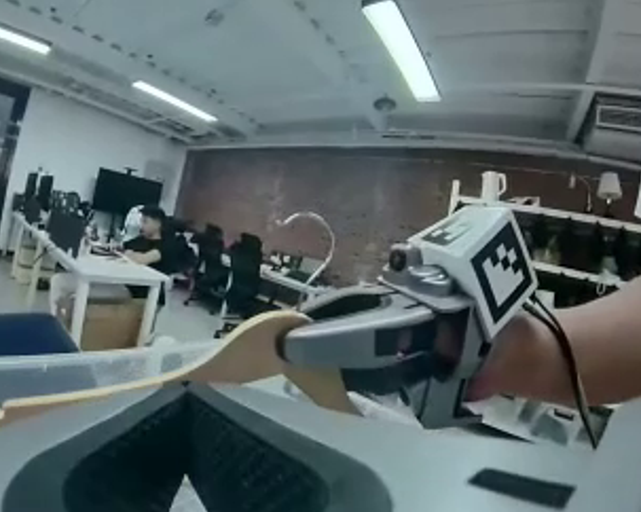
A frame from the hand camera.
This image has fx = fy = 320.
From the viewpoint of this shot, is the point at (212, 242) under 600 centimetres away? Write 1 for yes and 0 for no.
1
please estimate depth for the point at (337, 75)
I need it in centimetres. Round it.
274 centimetres
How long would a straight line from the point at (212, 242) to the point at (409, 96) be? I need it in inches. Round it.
115 inches
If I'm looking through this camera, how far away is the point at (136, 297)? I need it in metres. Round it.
2.01 metres
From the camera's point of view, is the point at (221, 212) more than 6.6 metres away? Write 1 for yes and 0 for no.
0
